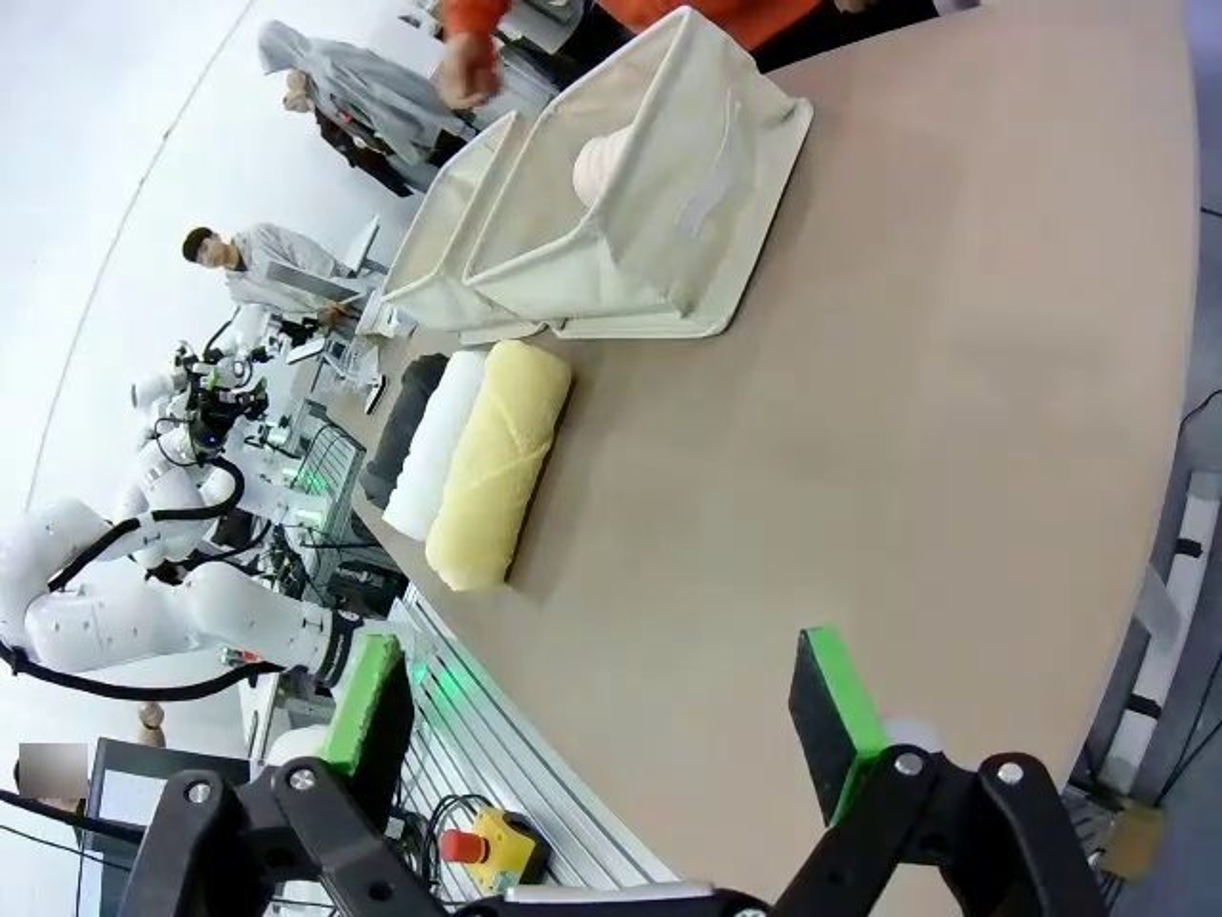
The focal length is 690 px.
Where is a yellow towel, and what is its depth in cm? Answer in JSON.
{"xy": [506, 438], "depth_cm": 59.2}
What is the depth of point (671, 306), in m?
0.456
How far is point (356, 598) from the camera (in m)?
2.051
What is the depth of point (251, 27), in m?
3.362
